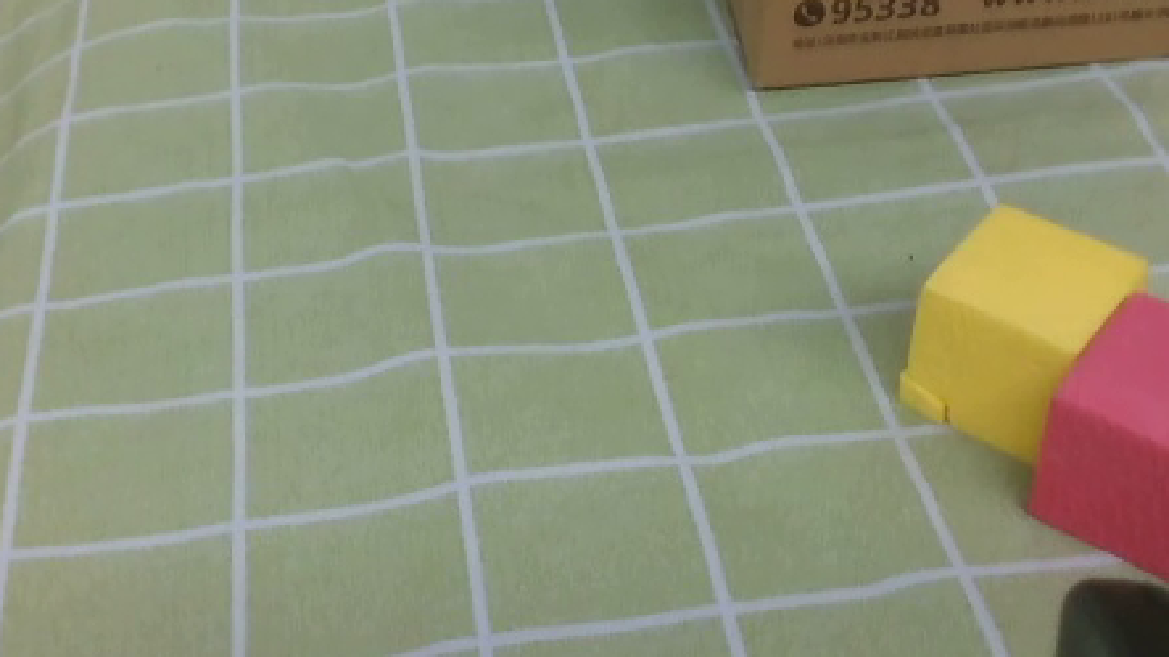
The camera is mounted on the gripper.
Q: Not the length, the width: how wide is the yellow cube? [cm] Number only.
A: 3.3
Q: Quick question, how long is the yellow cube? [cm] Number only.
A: 4.8
